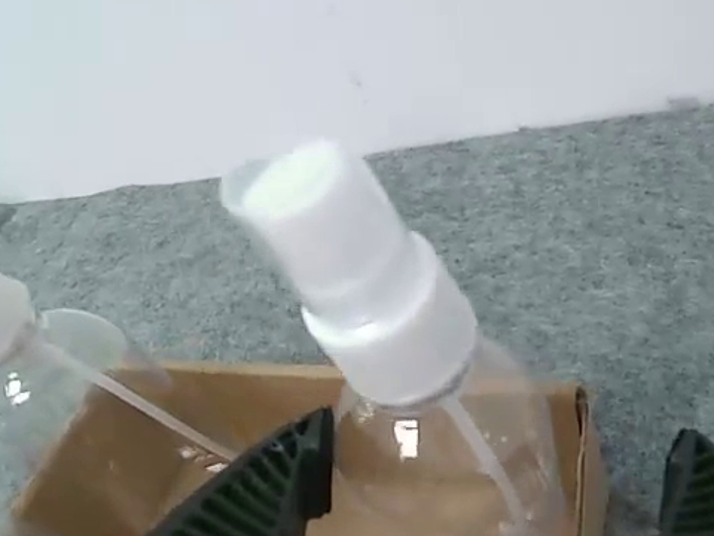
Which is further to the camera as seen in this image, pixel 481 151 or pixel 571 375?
pixel 481 151

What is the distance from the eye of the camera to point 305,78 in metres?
0.330

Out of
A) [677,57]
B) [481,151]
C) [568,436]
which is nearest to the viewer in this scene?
[568,436]

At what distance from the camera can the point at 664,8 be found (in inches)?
10.51

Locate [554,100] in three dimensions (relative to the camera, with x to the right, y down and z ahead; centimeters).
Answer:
(9.0, -7.7, 30.7)

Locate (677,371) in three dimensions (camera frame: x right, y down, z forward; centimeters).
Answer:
(10.3, 3.3, 20.8)

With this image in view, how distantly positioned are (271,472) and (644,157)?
237 mm

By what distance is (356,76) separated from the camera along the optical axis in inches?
12.69

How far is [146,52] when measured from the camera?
1.117 ft

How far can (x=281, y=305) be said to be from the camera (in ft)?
0.971

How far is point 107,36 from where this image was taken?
33.9 cm

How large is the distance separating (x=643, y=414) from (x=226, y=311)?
0.604 ft

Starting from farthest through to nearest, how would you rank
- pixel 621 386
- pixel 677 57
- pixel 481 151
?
pixel 481 151, pixel 677 57, pixel 621 386

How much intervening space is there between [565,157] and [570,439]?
0.561ft

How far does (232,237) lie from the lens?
0.345 meters

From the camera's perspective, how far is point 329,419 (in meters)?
0.122

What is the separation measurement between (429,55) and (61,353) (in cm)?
20.8

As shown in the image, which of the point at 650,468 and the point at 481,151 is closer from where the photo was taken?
the point at 650,468

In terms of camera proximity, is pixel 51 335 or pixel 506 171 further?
pixel 506 171

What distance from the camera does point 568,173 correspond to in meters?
0.293

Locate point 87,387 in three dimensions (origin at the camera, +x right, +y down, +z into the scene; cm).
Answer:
(-6.9, 3.1, 17.7)

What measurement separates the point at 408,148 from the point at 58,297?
19.7cm

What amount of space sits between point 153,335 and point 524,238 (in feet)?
0.568
